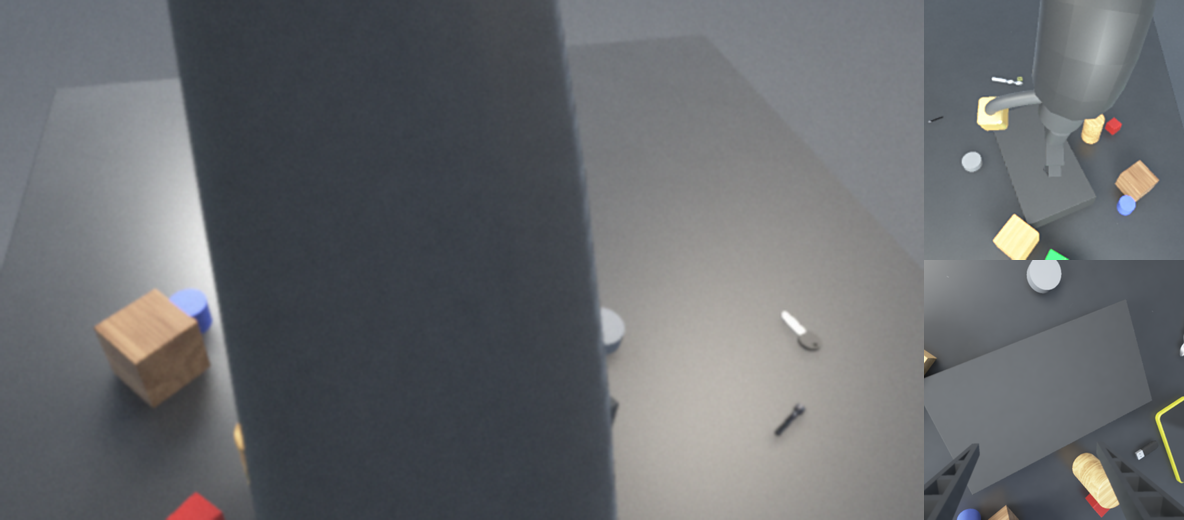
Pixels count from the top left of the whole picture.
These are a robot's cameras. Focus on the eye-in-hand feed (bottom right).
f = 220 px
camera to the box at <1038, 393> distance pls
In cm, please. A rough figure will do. 25 centimeters
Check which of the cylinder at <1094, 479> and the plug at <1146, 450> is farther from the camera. the plug
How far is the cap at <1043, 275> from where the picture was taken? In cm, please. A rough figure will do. 26 centimeters
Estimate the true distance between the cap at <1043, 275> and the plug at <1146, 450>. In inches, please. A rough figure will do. 12 inches
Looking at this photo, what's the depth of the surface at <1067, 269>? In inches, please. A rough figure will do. 11 inches
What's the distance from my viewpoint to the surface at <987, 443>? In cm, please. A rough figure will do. 24 centimeters
